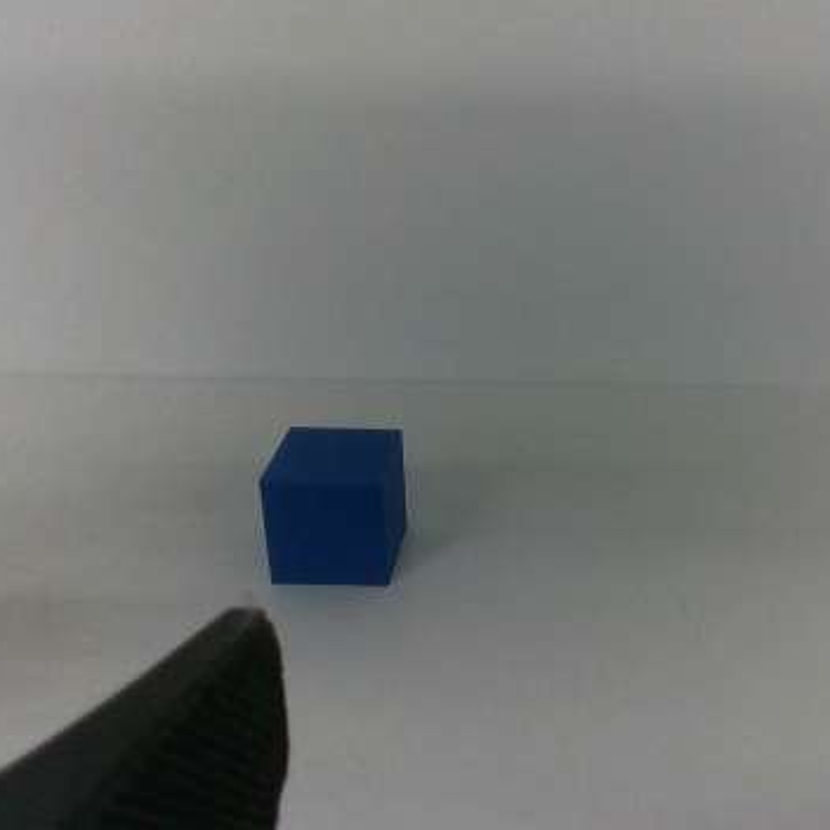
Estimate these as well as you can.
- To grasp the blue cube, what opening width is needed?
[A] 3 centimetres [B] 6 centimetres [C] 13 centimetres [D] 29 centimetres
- B
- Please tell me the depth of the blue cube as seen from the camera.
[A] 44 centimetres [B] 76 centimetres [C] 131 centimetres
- A
